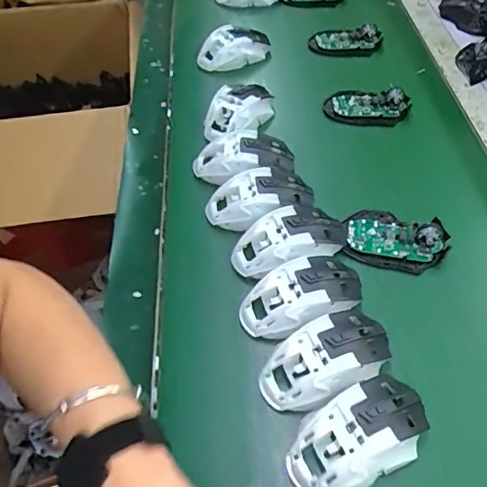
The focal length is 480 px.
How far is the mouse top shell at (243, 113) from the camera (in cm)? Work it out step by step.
Edges: (206, 113), (275, 113)
True size ≈ 9.2 cm
Size in the image = 275 − 206 = 69 px
Depth = focal length × true size / size in the image = 480 × 9.2 / 69 = 64.0 cm
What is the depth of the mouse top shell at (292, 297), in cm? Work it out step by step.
Edges: (240, 322), (355, 270)
True size ≈ 11.9 cm
Size in the image = √((355 − 240)² + (322 − 270)²) = 126 px
Depth = focal length × true size / size in the image = 480 × 11.9 / 126 = 45.3 cm
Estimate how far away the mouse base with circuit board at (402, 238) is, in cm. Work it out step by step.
Edges: (347, 237), (450, 248)
True size ≈ 11.0 cm
Size in the image = √((450 − 347)² + (248 − 237)²) = 104 px
Depth = focal length × true size / size in the image = 480 × 11.0 / 104 = 50.8 cm
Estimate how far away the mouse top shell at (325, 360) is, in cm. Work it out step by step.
Edges: (261, 394), (382, 327)
True size ≈ 12.0 cm
Size in the image = √((382 − 261)² + (394 − 327)²) = 138 px
Depth = focal length × true size / size in the image = 480 × 12.0 / 138 = 41.7 cm
